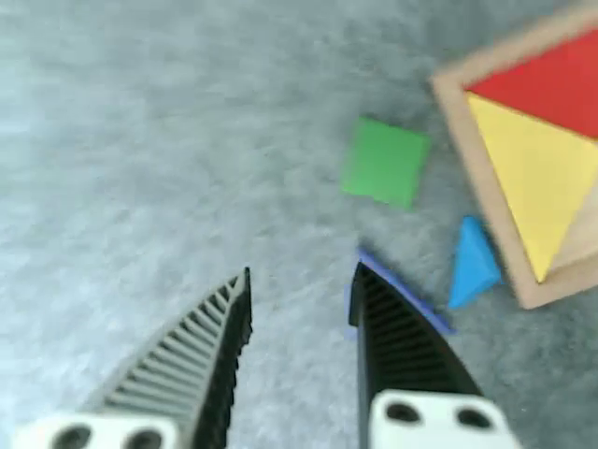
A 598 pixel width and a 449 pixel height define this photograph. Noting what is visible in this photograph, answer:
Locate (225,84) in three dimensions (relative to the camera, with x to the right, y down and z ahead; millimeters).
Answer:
(-32, -67, 212)

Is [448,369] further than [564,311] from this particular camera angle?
No

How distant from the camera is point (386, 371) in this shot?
8.6cm

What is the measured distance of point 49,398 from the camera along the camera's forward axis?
264 mm

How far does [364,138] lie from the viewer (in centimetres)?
19.9

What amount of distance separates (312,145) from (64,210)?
0.138m

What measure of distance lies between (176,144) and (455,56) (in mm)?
143

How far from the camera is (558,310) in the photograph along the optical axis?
217mm

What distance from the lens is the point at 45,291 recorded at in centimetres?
24.5

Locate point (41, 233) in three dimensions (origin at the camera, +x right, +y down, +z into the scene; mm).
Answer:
(-137, 8, 236)

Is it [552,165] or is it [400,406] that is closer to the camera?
[400,406]

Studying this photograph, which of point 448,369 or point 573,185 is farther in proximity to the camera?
point 573,185

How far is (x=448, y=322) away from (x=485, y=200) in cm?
6.6

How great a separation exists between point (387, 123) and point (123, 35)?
0.136 meters

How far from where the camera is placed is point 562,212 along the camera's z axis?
20.4 centimetres

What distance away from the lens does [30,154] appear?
8.86 inches

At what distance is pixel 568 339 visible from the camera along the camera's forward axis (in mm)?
219

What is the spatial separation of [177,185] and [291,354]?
0.109 metres

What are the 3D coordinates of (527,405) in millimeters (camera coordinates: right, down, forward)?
(127, 99, 227)

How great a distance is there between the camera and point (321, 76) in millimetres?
208

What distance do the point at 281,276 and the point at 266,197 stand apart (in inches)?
1.68
